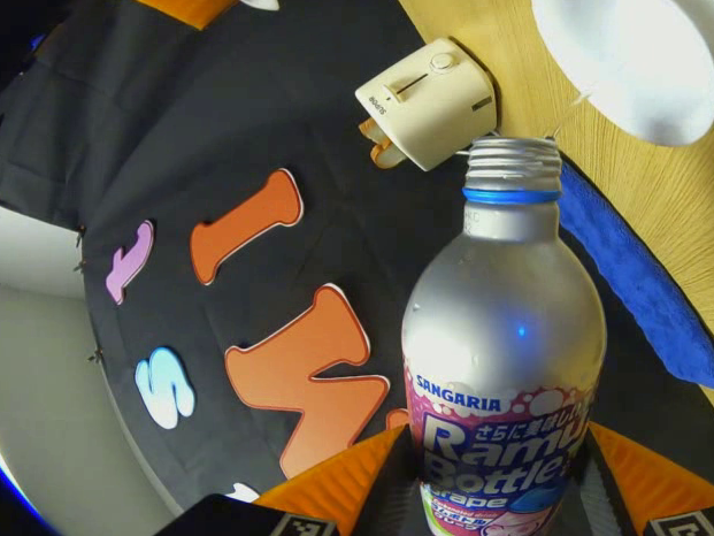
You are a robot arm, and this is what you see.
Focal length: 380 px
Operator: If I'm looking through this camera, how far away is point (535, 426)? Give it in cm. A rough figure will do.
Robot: 7 centimetres
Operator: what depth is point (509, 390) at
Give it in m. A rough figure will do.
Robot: 0.07 metres
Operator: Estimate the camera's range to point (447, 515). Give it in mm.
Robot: 102 millimetres
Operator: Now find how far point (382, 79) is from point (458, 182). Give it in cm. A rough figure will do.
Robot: 23 centimetres
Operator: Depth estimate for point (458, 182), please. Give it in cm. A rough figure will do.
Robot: 57 centimetres
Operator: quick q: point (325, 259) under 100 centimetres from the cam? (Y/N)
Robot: Y
